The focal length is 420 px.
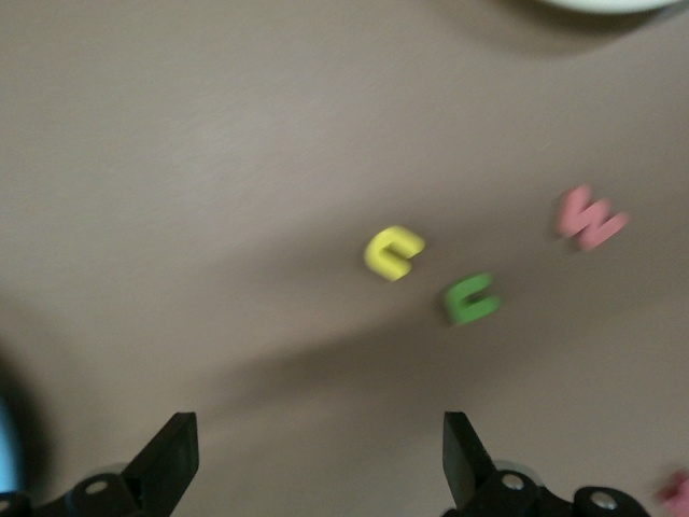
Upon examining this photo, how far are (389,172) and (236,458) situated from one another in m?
0.187

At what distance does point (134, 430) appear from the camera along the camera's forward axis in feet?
0.783

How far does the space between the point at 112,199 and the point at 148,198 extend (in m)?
0.018

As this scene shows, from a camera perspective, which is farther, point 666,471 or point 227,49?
point 666,471

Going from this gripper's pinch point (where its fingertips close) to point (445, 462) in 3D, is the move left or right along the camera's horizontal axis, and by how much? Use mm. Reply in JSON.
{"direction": "right", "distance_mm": 45}

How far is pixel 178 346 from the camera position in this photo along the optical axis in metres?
0.232

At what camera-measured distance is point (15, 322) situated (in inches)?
8.87

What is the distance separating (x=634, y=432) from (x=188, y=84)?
12.91 inches

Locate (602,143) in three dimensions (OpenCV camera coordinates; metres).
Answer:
(0.140, -0.066, 0.227)

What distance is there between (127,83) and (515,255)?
0.225 m

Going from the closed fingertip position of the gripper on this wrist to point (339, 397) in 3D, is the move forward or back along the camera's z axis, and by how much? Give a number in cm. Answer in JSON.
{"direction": "forward", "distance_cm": 7.8}

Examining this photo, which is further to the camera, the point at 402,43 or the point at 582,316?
the point at 582,316

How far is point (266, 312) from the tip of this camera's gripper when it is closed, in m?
0.084

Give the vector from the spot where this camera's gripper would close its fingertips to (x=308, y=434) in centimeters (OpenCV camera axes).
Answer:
(-1.3, 3.9, 8.1)

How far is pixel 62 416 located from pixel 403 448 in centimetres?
19.7

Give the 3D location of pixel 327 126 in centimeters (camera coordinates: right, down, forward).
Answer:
(-1.0, -7.1, 21.8)

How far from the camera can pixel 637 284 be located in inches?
9.50

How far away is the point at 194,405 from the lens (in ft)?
0.783

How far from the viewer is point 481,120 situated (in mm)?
221

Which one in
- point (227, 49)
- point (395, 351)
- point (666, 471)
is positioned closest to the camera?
point (227, 49)

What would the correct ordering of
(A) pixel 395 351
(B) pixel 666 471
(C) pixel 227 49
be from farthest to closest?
1. (B) pixel 666 471
2. (A) pixel 395 351
3. (C) pixel 227 49

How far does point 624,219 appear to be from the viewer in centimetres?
23.5

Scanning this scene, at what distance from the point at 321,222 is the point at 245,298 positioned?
0.059 meters

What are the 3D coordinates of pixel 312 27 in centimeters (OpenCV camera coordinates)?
(-1.8, -11.9, 20.9)

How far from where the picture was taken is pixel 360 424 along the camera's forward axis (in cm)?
24.6

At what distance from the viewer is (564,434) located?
0.254 m

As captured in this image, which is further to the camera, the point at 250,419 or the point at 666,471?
the point at 666,471
